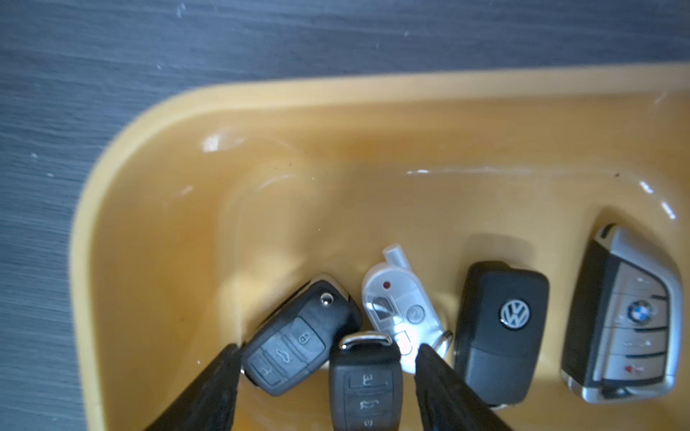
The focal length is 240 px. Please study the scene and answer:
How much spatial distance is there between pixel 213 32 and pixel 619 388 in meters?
0.247

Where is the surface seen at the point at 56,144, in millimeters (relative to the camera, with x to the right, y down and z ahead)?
(-157, -38, 136)

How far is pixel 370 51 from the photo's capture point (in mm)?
117

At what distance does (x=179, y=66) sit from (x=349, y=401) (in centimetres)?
17.0

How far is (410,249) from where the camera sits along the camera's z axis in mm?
119

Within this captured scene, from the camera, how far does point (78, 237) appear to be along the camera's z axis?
6.0 cm

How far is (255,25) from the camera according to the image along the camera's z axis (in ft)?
0.393

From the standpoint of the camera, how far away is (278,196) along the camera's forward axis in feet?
0.383

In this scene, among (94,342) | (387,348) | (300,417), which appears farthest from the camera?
(300,417)

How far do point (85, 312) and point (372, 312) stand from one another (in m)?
0.096

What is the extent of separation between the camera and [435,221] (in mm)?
117

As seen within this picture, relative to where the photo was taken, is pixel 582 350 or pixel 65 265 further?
pixel 65 265

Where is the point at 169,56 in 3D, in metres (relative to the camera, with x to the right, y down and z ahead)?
(-0.086, -0.078, 0.125)

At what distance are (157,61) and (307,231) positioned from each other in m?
0.114

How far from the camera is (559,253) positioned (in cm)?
11.4

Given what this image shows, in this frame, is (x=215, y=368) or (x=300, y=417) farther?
(x=300, y=417)

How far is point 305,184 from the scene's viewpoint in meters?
0.116
